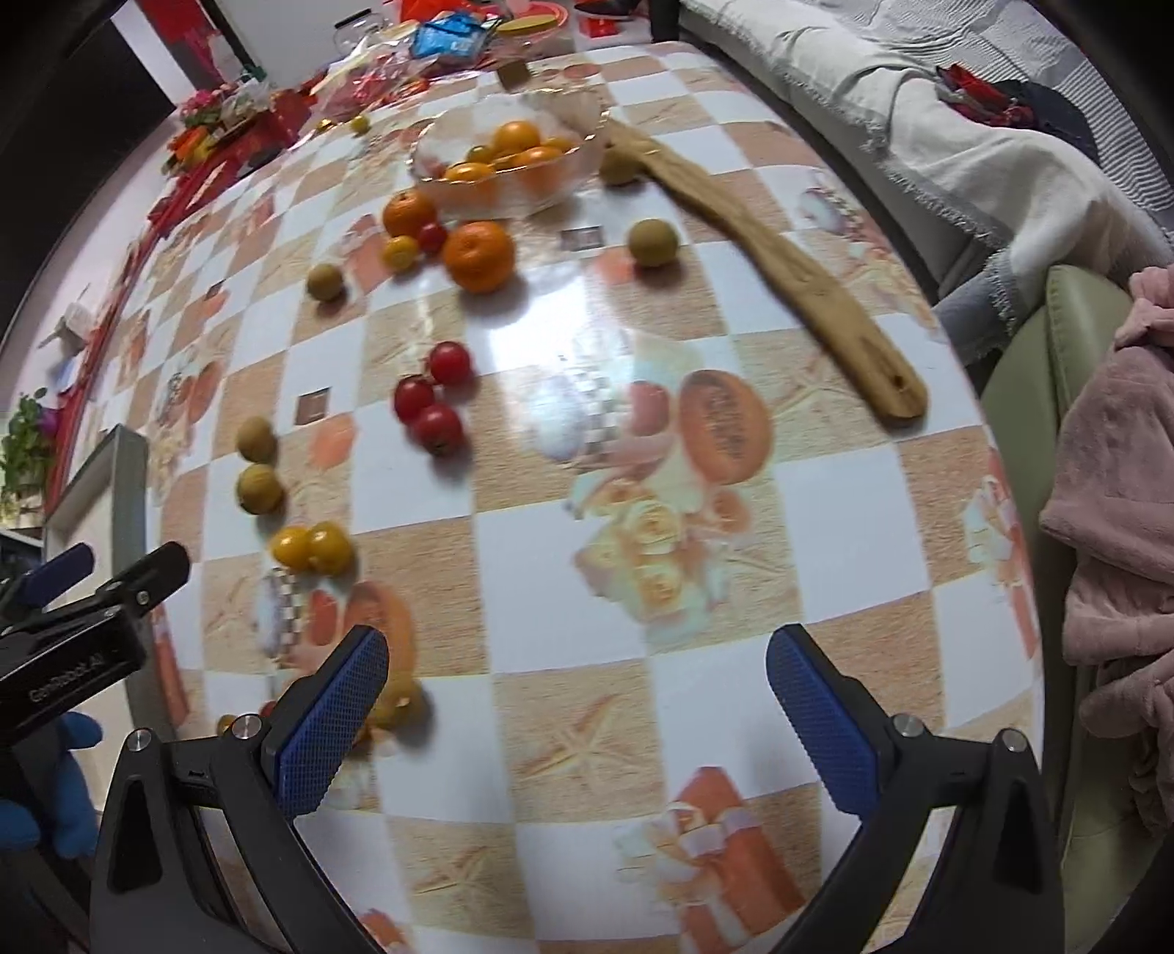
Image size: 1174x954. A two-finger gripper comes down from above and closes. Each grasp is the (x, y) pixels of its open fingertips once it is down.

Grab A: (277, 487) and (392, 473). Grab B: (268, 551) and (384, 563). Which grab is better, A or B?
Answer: B

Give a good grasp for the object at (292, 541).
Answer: [[316, 597], [325, 505]]

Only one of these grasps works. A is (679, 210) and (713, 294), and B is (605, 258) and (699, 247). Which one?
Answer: B

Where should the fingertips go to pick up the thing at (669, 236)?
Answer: [[607, 252], [699, 255]]

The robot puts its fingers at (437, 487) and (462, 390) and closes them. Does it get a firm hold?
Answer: Yes

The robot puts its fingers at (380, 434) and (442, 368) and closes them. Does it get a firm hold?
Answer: No

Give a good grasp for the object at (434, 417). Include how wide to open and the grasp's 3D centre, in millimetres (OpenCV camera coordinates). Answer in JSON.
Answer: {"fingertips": [[412, 472], [481, 401]], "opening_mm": 43, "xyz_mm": [-57, -28, 191]}

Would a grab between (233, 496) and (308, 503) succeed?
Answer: Yes

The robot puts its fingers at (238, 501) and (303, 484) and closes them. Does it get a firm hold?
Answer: Yes

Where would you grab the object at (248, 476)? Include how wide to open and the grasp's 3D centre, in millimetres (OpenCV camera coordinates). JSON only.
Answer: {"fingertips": [[230, 506], [315, 484]], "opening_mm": 70, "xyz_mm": [-162, -2, 198]}

